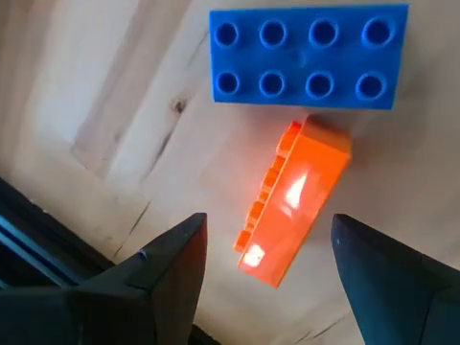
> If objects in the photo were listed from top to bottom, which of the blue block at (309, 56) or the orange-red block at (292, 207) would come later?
the orange-red block
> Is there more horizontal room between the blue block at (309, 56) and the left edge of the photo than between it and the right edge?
yes
